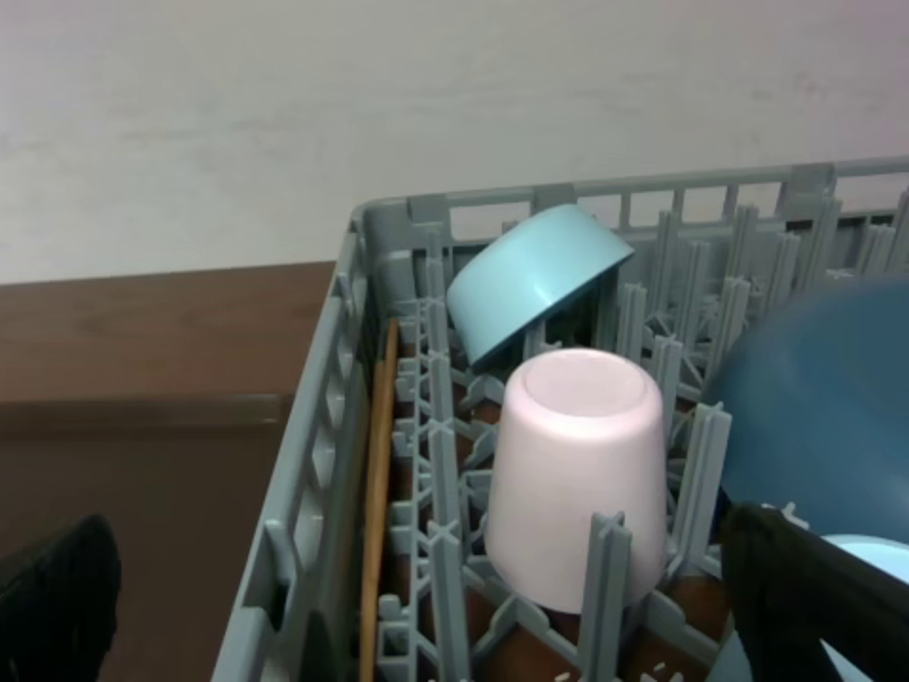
**Is the robot's tool lined up with the pink cup located at x=572, y=474, allowing 0.03 m of error?
Options: No | Yes**
No

**Please say if the wooden chopstick located at x=377, y=491 is on the left or right of the tool.
Options: left | right**
left

**What is the depth gap between the gripper fingertips and the pink cup located at x=572, y=474, along the approach direction only?
Options: 0.039 m | 0.064 m | 0.104 m**
0.104 m

**How far forward of the tool tip is the wooden chopstick located at x=377, y=491, along the tool axis?
Options: 0.056 m | 0.174 m | 0.098 m | 0.031 m**
0.174 m

